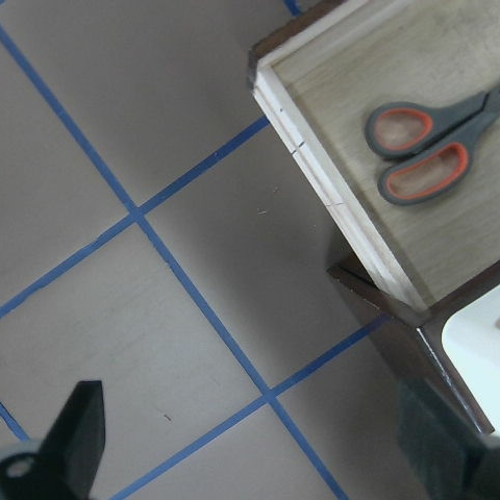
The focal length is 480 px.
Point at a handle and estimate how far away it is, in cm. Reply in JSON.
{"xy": [432, 172], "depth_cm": 36.2}
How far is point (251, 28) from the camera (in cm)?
46.8
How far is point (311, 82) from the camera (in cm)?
36.3
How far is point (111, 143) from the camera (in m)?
0.478
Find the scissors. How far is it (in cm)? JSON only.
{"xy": [434, 140], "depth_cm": 35.8}
